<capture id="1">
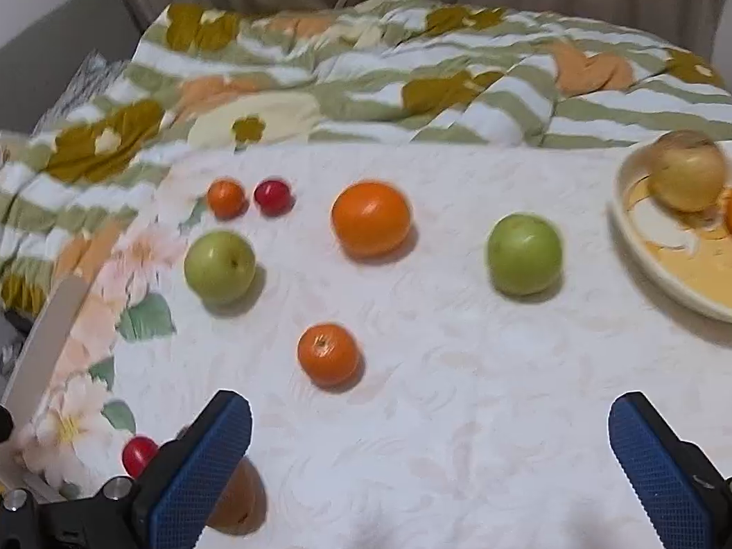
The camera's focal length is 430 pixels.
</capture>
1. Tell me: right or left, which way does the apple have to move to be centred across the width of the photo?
Left
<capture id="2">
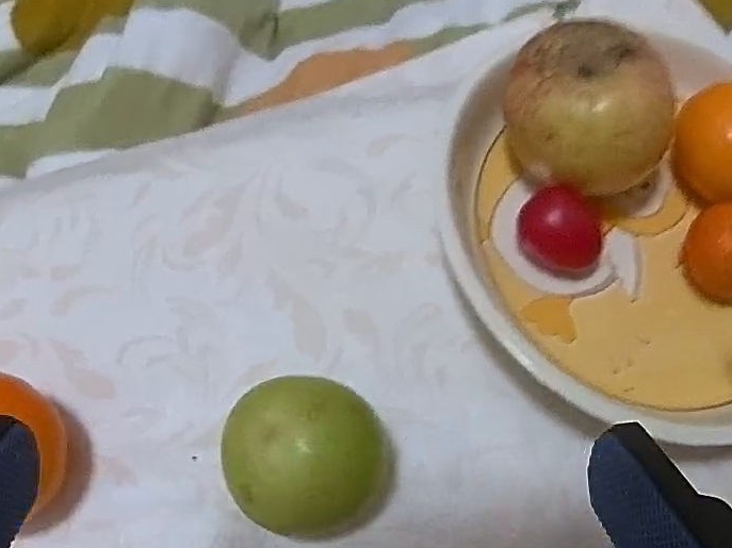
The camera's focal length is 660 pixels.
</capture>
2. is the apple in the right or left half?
Right
